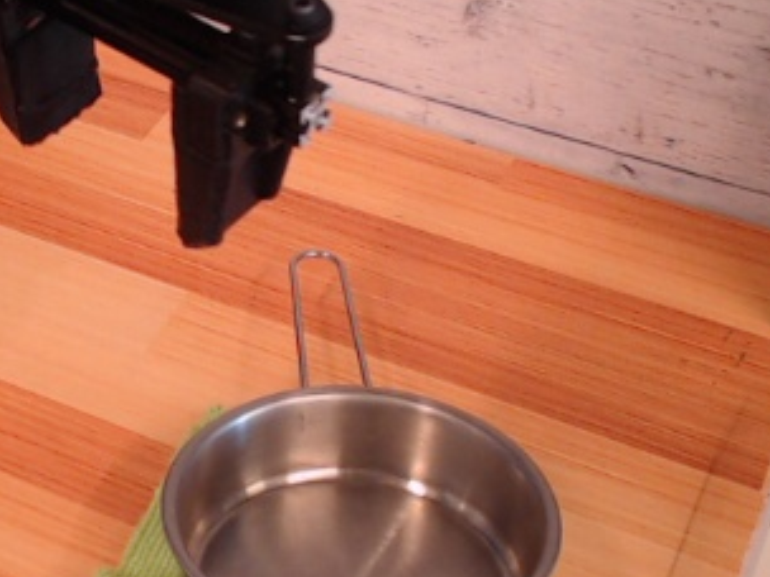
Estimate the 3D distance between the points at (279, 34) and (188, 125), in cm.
3.1
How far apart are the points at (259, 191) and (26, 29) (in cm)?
6.3
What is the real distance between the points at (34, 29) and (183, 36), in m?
0.05
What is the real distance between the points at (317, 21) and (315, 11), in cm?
0.3
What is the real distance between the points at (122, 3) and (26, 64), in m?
0.04
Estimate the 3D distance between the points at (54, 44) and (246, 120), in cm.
6.9
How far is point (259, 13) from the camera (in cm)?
28.7
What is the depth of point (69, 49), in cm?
35.7
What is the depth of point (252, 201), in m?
0.34
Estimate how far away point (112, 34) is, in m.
0.32
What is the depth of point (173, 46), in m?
0.31
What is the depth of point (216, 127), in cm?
30.1
